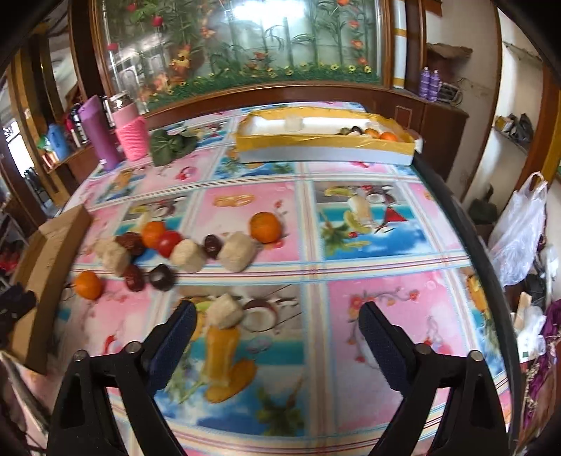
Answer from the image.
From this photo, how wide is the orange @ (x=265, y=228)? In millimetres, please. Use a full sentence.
Edge to edge, the orange @ (x=265, y=228) spans 31 millimetres.
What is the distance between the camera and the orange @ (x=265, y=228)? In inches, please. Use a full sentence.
The orange @ (x=265, y=228) appears at a camera distance of 7.9 inches.
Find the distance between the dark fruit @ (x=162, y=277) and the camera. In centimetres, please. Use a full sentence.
The camera sees the dark fruit @ (x=162, y=277) at a depth of 17.9 centimetres.
